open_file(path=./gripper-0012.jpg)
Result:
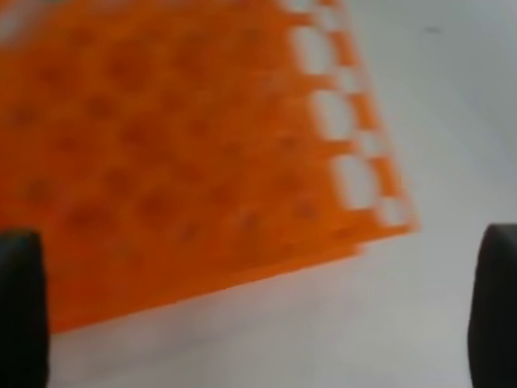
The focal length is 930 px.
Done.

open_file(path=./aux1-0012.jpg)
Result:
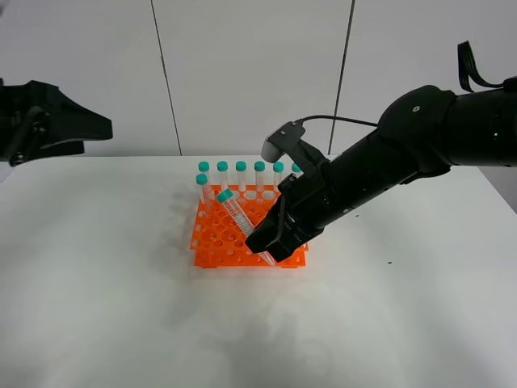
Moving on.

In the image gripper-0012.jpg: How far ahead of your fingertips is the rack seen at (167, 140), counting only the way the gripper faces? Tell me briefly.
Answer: The rack seen at (167, 140): 11 in.
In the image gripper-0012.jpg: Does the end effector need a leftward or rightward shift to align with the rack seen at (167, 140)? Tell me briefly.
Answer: From what I can see, left.
